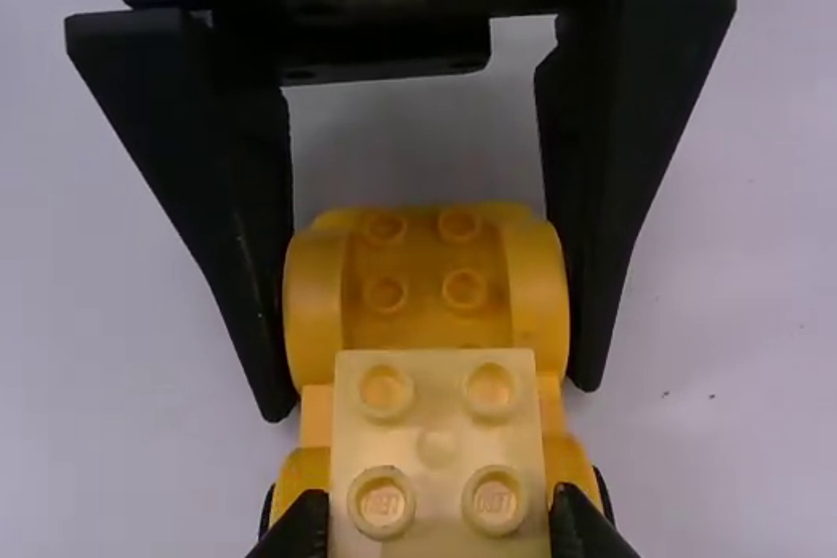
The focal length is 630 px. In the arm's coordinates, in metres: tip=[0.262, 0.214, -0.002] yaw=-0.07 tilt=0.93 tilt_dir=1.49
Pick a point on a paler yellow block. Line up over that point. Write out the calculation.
Paler yellow block: pixel (436, 436)
Spot straight below the gripper: (439, 523)
Offset right in the image ≈ 0.000 m
Offset up in the image ≈ 0.012 m
Image right, in the arm's axes = (cos(yaw), sin(yaw)) = (cos(-0.07), sin(-0.07)) = (0.998, -0.070)
Image up, in the arm's axes = (-sin(yaw), cos(yaw)) = (0.070, 0.998)
Move = offset right × image right + offset up × image up = 0.000 × (0.998, -0.070) + 0.012 × (0.070, 0.998) = (0.001, 0.012) m
New position = tip + move = (0.262, 0.214) + (0.001, 0.012) = (0.263, 0.226) m
Length of the move = √(0.001² + 0.012²) = 0.012 m
Lined up before the move (within 0.02 m)? 0.012 < 0.02, so yes
